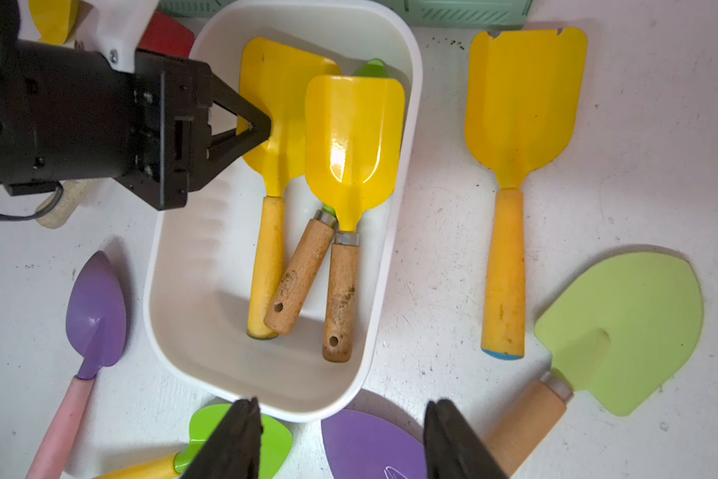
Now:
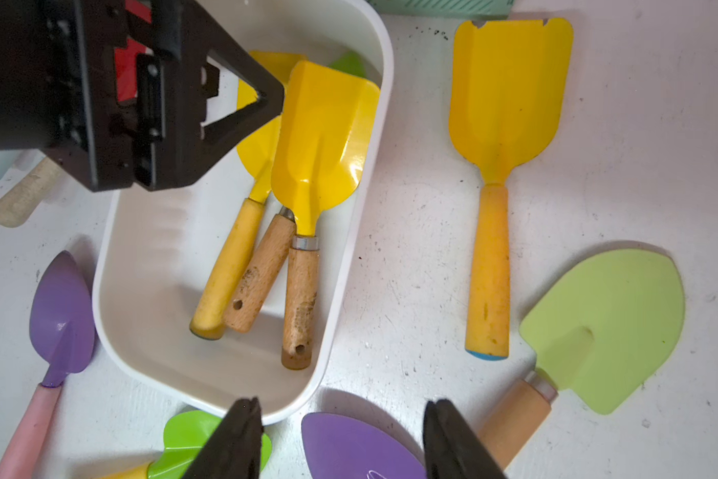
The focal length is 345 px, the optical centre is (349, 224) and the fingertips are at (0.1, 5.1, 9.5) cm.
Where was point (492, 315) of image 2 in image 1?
[508, 316]
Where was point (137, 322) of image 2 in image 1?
[183, 327]
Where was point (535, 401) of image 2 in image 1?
[550, 401]
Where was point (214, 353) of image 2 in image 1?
[257, 356]
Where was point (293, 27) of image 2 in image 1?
[319, 39]
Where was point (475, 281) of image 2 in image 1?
[491, 282]
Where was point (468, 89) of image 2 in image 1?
[484, 96]
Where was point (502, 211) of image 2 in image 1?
[517, 215]
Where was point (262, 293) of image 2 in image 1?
[301, 295]
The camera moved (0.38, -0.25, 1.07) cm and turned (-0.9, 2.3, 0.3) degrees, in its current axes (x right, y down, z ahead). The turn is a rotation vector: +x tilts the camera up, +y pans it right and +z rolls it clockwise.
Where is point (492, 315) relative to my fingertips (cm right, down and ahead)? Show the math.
In image 1: (508, 316)
Lens distortion: small
Corrected for the turn = (508, 316) rotated by (0.9, -2.3, -0.3) degrees = (491, 308)
Disparity in y = 308 − 315 = -7 px, too small to triangulate
Estimated depth ≈ 21.8 cm
Right of the camera ≈ 9.1 cm
Down from the camera ≈ 5.4 cm
From the fingertips = (right, down, depth) − fingertips = (9.1, 5.4, 21.8) − (0.1, 5.1, 9.5) = (9.0, 0.3, 12.3) cm
Between the fingers? no
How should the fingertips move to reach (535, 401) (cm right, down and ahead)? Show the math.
In image 1: (550, 401)
Lens distortion: small
Corrected for the turn = (550, 401) rotated by (0.9, -2.3, -0.3) degrees = (531, 389)
Disparity in y = 389 − 401 = -12 px
Pixels from centre = 389 − 224 = 165 px
Depth = (focal length × move down − pixels from centre × move ahead) ÷ disparity = (345 × (-0.25) − 165 × 1.07) ÷ (-12) = (-86.25 − 176.55) ÷ (-12) = -262.8 ÷ (-12) = 21.9 cm
Right of the camera ≈ 11.9 cm
Down from the camera ≈ 10.6 cm
From the fingertips = (right, down, depth) − fingertips = (11.9, 10.6, 21.9) − (0.1, 5.1, 9.5) = (11.8, 5.5, 12.4) cm
Between the fingers? no
